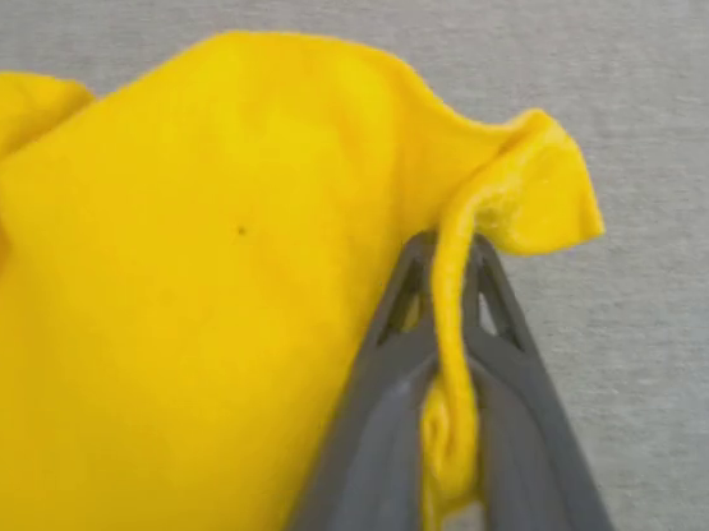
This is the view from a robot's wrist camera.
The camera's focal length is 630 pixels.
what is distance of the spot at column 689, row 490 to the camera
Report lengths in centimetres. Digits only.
15.2
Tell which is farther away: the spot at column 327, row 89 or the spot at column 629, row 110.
spot at column 629, row 110
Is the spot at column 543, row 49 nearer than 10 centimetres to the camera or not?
No
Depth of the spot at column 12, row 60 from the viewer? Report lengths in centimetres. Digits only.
20.6
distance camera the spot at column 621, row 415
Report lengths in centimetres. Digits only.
15.7
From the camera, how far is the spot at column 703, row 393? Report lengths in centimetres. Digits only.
15.5
